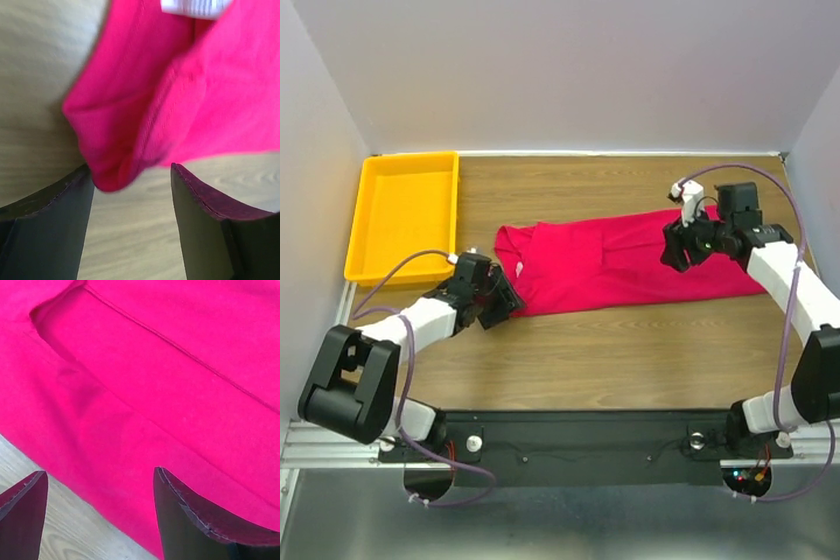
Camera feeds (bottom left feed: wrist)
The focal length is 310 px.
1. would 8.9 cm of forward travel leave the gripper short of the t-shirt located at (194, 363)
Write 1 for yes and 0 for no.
1
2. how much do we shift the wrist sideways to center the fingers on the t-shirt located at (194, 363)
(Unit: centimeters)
8.0 cm to the right
